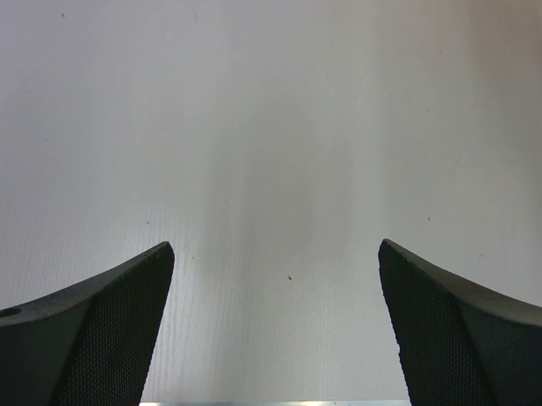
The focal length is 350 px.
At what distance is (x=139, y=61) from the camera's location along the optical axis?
14.95 inches

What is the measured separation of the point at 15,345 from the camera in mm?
61

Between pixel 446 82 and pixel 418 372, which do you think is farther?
pixel 446 82

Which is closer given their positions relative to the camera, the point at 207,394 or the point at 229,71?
the point at 207,394

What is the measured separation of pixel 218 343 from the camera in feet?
1.171

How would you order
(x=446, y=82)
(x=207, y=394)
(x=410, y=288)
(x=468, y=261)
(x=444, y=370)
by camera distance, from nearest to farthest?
(x=444, y=370), (x=410, y=288), (x=207, y=394), (x=468, y=261), (x=446, y=82)

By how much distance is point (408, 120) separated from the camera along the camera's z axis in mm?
427

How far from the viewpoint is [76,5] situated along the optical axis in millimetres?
376

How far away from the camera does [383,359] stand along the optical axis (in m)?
0.384

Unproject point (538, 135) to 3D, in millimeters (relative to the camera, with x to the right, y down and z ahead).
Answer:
(364, -92, 458)

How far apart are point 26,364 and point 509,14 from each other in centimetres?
63.3

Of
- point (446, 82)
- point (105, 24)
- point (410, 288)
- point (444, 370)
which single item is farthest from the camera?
point (446, 82)

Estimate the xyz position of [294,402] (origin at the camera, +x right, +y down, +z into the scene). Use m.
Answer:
(0.025, 0.211, 0.362)

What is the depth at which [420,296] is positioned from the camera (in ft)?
0.338

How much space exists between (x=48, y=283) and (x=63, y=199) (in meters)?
0.084

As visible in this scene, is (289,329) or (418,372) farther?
(289,329)

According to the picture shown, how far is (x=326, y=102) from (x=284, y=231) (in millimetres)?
162

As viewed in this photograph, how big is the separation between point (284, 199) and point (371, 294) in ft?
0.479

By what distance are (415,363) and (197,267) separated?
0.283 meters

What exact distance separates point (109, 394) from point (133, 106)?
0.336 metres

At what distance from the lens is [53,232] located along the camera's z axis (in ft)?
1.128

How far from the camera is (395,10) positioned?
44.4cm

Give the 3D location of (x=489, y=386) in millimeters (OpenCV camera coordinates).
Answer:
(45, 38, 70)
